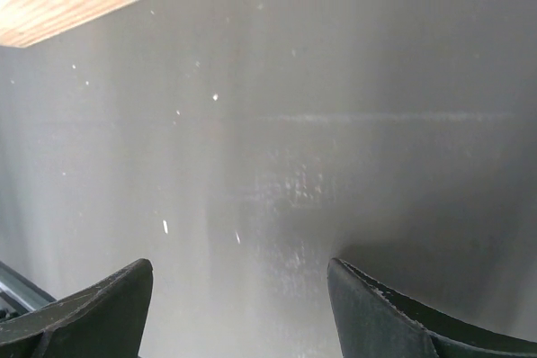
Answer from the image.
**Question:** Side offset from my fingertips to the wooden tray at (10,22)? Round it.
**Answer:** left by 6 in

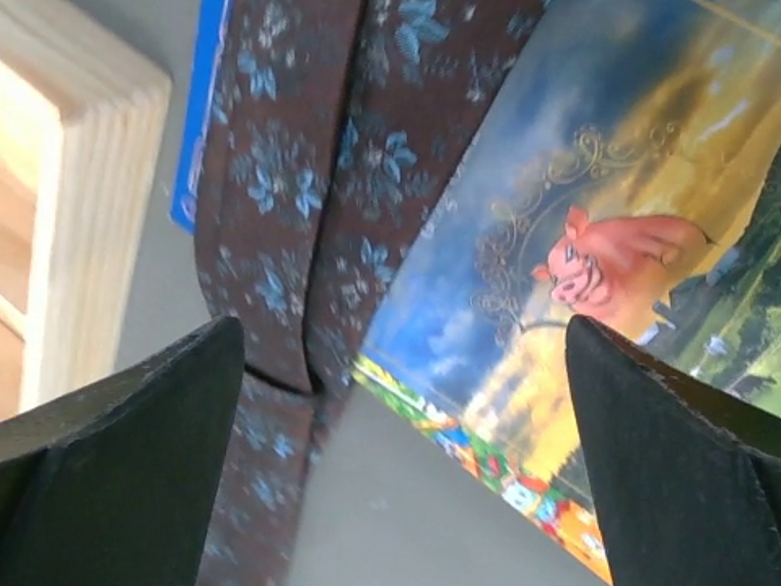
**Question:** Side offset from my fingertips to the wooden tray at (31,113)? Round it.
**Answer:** left by 5 in

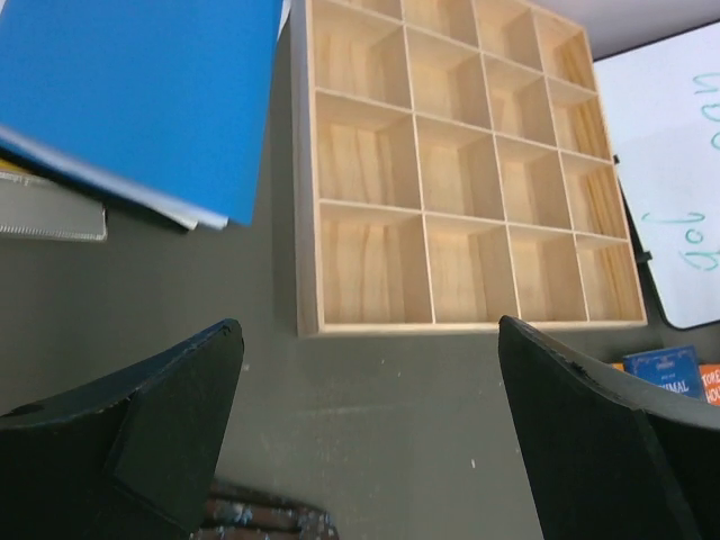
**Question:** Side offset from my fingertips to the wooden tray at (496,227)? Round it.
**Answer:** right by 6 in

